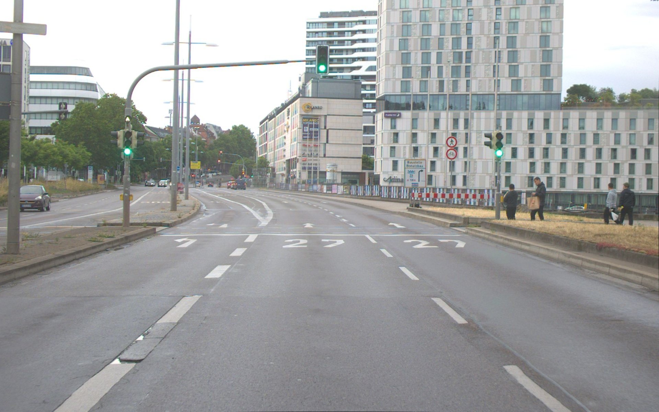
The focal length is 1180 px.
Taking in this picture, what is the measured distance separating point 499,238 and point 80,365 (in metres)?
23.4

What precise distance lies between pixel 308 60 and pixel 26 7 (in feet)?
58.8

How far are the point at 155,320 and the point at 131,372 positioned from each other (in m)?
4.04

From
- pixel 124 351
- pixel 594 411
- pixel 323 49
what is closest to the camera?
pixel 594 411

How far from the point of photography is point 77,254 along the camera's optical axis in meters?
23.1

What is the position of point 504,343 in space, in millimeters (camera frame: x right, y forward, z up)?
(1750, 11617, -1394)

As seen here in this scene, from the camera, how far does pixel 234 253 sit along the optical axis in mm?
26564

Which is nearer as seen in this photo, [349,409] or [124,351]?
[349,409]

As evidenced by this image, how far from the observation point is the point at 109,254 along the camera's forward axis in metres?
26.3

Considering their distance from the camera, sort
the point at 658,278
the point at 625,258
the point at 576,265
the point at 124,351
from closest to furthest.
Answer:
the point at 124,351 → the point at 658,278 → the point at 625,258 → the point at 576,265

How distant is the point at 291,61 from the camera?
3906 cm

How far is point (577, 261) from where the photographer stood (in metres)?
22.9

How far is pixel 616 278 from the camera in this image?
63.7 ft

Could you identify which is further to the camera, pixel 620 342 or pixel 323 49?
pixel 323 49

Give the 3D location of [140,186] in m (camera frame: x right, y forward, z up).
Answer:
(-6.21, 39.06, 0.52)

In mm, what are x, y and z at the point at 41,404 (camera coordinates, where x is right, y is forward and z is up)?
(-2049, 8424, -1440)

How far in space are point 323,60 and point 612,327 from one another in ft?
88.8

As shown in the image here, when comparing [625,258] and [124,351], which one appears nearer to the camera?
[124,351]

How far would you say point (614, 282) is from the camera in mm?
18919

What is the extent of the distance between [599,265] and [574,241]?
4466 mm

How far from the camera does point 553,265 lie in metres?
22.8

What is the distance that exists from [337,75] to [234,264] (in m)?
17.1

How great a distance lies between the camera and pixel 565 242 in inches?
1037
